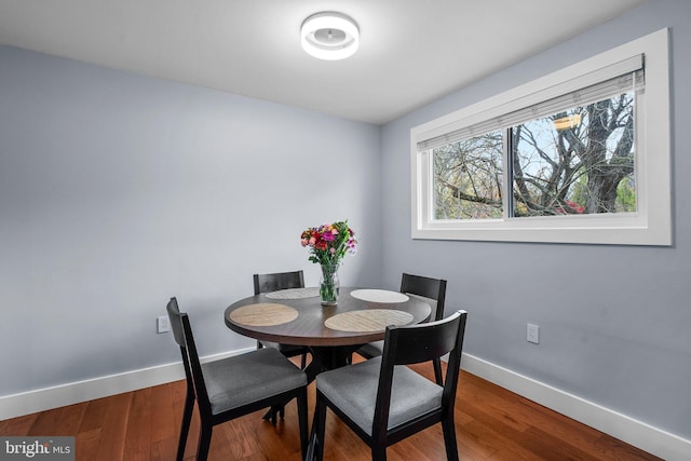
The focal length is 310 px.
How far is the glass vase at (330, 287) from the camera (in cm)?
178.4
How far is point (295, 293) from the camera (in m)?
2.07
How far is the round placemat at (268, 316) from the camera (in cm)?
156.8
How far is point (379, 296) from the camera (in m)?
2.00
